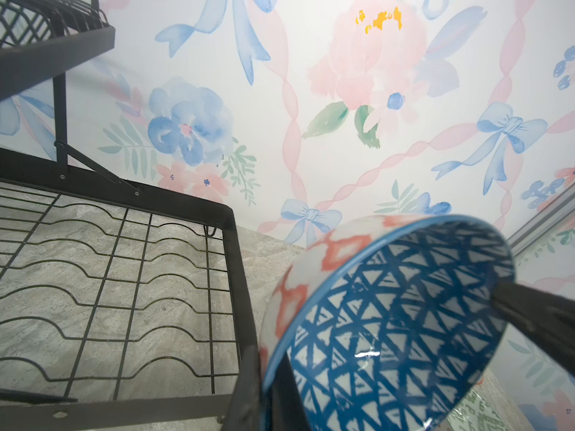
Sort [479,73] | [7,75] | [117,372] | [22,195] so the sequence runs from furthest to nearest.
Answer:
1. [479,73]
2. [22,195]
3. [117,372]
4. [7,75]

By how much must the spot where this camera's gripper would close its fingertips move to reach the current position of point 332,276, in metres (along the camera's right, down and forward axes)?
(0.023, -0.037, -0.022)

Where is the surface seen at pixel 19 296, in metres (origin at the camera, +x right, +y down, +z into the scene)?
(-0.269, 0.075, 0.214)

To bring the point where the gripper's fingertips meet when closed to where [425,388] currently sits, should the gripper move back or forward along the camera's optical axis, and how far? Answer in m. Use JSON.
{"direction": "forward", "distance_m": 0.041}

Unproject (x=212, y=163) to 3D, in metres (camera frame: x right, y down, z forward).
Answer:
(-0.149, -0.095, 0.465)

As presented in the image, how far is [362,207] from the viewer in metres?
0.569

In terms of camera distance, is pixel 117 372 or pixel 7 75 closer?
pixel 7 75

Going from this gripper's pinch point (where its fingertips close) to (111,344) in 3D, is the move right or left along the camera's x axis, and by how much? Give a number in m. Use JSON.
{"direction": "left", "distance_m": 0.171}

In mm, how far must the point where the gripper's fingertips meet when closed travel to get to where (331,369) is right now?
60

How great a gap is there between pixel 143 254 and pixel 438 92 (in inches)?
21.78

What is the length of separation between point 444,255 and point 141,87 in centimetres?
46.4

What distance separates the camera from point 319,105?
444 millimetres

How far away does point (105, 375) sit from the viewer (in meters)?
0.210

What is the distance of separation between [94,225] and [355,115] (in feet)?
1.514

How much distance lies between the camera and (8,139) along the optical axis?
0.384 meters

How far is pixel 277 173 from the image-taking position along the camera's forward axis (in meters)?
0.497

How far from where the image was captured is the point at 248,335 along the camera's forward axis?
269mm

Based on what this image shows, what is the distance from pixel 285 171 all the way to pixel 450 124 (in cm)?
32.5

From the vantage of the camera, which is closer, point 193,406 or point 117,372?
point 193,406

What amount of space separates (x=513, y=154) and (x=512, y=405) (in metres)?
0.468

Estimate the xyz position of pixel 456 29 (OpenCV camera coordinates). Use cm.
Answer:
(26.5, -27.6, 42.0)

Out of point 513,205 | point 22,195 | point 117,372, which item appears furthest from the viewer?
point 513,205

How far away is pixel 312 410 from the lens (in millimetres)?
123

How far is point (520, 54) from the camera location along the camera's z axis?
453 mm

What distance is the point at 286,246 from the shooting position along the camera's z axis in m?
0.551

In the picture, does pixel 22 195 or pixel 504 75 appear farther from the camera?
pixel 504 75

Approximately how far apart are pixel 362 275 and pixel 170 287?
0.862 ft
